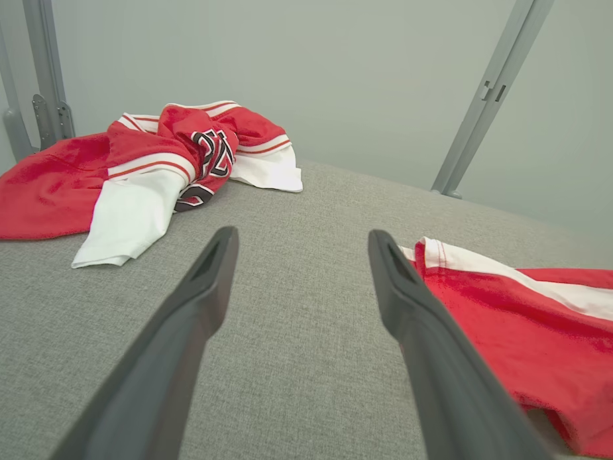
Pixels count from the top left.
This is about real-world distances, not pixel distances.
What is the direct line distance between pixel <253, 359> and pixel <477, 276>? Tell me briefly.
About 19.1 cm, straight-line.

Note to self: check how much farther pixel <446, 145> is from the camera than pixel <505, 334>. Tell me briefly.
By about 48.0 cm.

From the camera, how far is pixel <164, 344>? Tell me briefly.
Looks like 6.4 cm.

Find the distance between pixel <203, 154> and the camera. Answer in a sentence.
I'd estimate 29.3 cm.

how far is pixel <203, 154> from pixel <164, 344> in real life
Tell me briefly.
Best guess: 25.6 cm.

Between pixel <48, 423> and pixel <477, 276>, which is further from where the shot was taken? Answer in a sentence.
Pixel <477, 276> is further.

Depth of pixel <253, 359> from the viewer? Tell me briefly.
Somewhere near 20.3 cm.

